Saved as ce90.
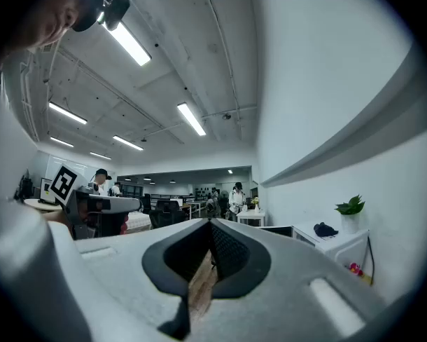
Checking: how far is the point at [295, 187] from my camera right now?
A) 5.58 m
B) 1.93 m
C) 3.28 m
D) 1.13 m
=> D
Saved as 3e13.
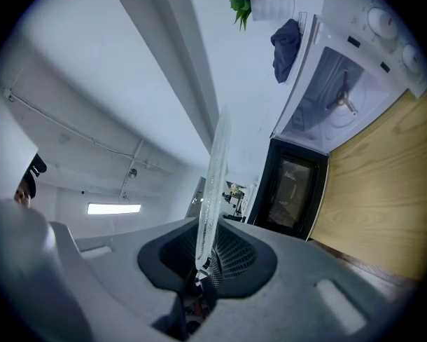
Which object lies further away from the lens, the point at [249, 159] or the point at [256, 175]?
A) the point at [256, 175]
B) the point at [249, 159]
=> A
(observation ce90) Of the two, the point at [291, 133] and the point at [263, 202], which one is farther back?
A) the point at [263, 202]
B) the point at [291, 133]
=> A
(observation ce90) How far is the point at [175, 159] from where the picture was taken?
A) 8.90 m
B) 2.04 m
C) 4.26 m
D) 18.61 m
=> C
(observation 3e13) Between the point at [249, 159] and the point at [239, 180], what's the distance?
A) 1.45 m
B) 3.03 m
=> A
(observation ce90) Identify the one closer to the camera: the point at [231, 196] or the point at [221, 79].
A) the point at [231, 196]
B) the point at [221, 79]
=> B
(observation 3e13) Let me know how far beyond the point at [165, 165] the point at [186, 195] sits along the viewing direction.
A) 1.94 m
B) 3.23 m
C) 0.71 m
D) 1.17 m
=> C
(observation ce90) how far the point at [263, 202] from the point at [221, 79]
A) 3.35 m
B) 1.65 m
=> A
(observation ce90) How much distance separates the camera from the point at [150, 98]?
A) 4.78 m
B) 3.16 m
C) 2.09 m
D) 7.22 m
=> C
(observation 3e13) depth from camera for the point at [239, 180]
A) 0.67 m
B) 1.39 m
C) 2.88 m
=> C
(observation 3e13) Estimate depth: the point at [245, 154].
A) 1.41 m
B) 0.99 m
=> A
